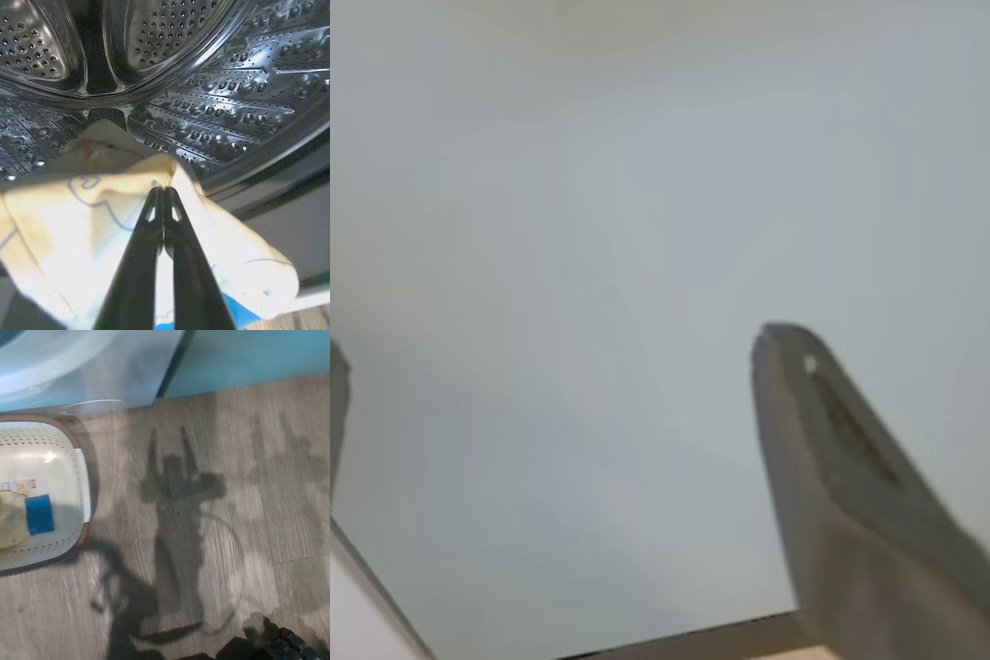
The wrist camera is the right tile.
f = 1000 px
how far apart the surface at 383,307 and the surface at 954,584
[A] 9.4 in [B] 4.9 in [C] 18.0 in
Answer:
A
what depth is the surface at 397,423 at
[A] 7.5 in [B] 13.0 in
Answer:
B
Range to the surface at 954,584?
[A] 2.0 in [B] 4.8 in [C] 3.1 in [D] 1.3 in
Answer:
C
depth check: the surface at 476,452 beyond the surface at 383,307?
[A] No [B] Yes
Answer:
B
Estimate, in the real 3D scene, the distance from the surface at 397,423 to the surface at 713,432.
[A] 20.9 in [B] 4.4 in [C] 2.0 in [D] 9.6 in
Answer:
B
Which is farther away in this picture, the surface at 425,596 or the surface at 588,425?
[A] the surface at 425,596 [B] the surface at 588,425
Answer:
A
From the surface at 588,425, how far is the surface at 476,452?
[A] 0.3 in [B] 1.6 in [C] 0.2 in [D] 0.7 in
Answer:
B
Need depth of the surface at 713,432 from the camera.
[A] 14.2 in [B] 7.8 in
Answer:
A
